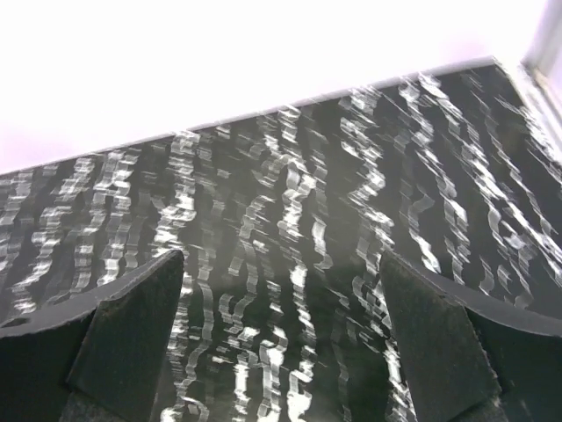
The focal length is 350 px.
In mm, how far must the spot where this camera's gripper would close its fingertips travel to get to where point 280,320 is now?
339

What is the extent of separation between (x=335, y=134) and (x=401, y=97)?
136 mm

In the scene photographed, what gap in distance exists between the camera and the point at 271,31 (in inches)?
20.91

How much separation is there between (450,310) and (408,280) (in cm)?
2.9

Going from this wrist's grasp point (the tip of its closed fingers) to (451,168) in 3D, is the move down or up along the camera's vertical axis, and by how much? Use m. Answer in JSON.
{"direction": "up", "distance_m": 0.089}

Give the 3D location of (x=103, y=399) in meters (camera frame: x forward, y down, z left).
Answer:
(0.085, 0.046, 0.045)

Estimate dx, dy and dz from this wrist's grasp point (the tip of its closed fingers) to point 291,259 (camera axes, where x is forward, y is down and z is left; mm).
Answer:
(355, 46, -11)

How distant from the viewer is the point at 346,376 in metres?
0.41

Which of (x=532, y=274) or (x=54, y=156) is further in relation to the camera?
(x=54, y=156)

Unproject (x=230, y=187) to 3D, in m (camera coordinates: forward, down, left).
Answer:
(0.600, -0.047, 0.094)

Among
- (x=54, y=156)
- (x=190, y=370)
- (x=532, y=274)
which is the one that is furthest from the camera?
(x=54, y=156)

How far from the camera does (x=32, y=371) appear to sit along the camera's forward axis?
6.1 centimetres

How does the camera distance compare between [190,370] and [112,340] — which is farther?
[190,370]

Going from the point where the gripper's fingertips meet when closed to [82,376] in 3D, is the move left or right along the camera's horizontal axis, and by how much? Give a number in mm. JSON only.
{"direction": "left", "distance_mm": 43}

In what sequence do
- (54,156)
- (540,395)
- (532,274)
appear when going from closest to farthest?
(540,395), (532,274), (54,156)

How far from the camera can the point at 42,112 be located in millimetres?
645

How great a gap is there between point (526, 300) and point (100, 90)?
28.54 inches

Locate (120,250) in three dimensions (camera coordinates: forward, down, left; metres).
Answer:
(0.593, 0.061, 0.284)

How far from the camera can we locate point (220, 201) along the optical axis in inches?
23.20

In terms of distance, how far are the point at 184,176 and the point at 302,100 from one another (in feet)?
0.87

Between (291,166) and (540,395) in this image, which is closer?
(540,395)

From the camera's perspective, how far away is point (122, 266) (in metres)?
0.57

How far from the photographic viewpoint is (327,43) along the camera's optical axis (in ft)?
1.82

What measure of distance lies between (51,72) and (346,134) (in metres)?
0.51

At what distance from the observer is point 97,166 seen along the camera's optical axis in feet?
2.36

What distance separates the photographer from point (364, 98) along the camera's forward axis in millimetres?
623

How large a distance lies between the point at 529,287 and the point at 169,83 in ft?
2.04
